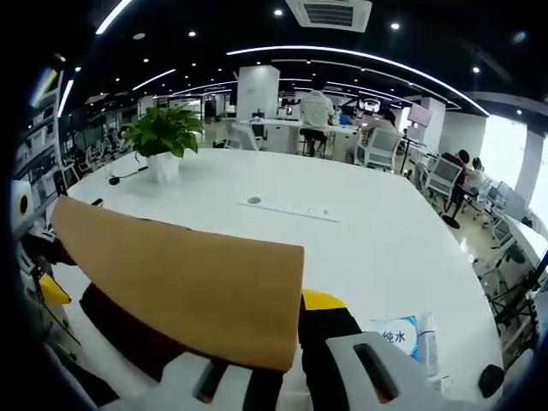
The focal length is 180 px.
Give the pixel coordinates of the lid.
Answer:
[188,274]

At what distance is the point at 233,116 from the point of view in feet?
17.020

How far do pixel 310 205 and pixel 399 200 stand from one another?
388 millimetres

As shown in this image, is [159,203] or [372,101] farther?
[372,101]

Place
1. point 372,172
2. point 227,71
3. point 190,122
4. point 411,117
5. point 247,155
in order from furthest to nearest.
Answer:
point 227,71 → point 411,117 → point 247,155 → point 372,172 → point 190,122

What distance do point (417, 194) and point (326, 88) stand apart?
586.5cm

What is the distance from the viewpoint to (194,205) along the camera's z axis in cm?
49.0

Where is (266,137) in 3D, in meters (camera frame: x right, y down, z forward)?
(-0.391, -1.324, 3.149)

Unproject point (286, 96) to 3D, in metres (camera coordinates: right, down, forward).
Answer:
(-0.050, -3.785, 5.231)

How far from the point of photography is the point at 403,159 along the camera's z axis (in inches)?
113.07

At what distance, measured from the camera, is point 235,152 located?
1003 mm

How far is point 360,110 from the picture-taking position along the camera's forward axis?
9.002ft

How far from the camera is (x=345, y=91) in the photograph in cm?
492.2

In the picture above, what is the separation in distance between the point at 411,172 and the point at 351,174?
2.965m

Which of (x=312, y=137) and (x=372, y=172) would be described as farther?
(x=312, y=137)

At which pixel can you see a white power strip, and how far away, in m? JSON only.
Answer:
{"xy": [291, 210], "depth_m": 0.504}

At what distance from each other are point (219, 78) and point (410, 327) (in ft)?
22.754

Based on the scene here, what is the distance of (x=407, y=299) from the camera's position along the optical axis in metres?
0.258

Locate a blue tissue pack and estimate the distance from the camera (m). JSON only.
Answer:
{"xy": [402, 334], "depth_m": 0.148}

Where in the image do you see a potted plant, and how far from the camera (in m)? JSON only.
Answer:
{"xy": [163, 137], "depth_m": 0.509}

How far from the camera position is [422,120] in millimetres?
2327
